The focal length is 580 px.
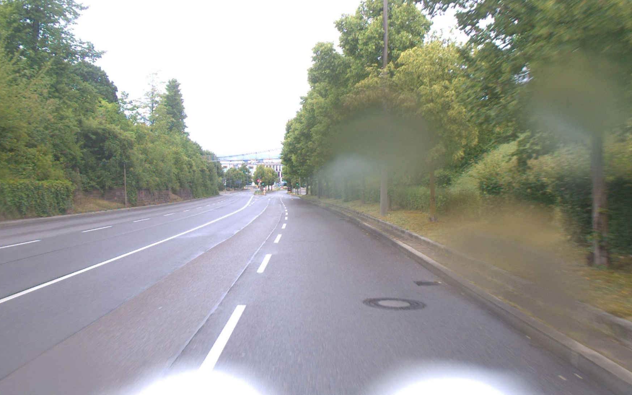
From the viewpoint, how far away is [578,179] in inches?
380

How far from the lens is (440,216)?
19995 millimetres

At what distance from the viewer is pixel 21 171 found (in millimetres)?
24099

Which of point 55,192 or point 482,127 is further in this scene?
point 55,192

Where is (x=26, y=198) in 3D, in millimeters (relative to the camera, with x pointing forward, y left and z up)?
(23465, 11654, -26)

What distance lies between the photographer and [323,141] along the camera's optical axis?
3590cm

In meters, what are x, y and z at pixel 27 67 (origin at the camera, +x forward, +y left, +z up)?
(27.37, 13.55, 5.82)

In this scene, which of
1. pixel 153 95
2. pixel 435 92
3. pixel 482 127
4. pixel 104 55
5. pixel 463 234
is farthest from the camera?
pixel 153 95

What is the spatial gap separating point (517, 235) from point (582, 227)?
271cm

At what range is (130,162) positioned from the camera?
3912 cm

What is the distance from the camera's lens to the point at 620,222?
28.1 feet

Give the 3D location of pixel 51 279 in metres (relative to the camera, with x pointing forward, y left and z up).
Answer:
(9.58, 4.34, -1.28)

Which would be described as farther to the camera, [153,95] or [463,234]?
[153,95]

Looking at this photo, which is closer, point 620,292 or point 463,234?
point 620,292

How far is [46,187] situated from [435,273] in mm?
20380

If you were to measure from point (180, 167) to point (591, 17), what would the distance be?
62426mm

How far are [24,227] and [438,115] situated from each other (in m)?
14.6

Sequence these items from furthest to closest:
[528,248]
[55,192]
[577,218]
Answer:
[55,192] > [528,248] > [577,218]

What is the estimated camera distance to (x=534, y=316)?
261 inches

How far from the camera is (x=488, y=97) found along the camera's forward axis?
28.1 feet

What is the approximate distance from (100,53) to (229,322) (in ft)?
97.2

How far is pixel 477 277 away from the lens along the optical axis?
9.36 meters

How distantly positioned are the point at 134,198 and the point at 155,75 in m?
23.4
